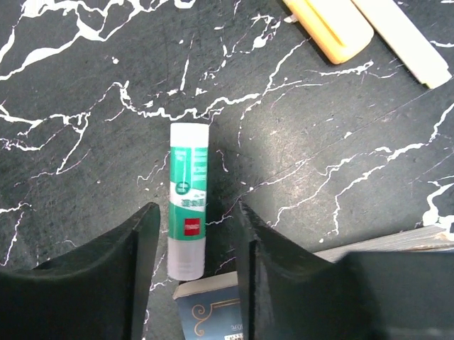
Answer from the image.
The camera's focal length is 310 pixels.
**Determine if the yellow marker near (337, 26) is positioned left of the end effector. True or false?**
false

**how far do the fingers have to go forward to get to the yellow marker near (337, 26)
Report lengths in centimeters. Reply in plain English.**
The forward offset of the yellow marker near (337, 26) from the gripper's fingertips along the gripper's pointing direction is 6.8 cm.

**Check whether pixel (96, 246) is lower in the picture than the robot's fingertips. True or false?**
True.

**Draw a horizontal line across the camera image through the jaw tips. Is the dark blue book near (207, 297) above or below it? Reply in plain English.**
In the camera image, the dark blue book near (207, 297) is below the jaw tips.

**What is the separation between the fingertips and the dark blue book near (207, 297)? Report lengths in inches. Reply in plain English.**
The distance from the fingertips to the dark blue book near (207, 297) is 1.9 in.

